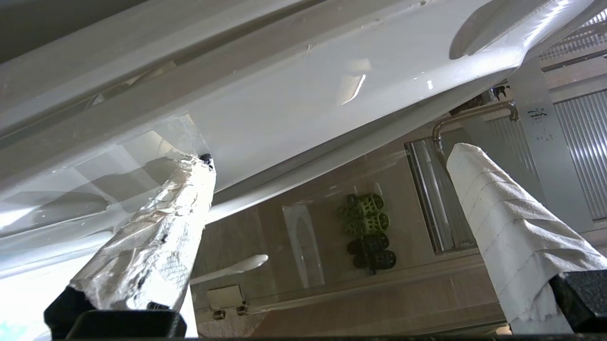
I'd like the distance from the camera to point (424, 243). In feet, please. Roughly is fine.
5 ft.

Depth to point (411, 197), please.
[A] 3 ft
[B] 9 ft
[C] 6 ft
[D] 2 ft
C

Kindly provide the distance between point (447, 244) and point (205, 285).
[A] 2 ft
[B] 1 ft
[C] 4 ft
C

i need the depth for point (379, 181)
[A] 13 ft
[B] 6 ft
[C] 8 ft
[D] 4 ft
B

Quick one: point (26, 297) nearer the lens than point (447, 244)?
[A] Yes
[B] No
A

